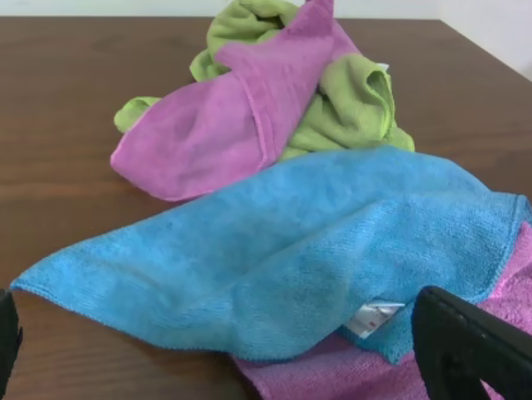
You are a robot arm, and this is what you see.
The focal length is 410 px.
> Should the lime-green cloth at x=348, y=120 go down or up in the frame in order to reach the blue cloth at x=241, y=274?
down
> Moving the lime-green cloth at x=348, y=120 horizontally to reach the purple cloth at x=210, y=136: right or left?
left
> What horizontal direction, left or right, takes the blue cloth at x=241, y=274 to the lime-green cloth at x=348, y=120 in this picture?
right
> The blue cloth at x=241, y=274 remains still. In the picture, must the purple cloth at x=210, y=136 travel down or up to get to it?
down
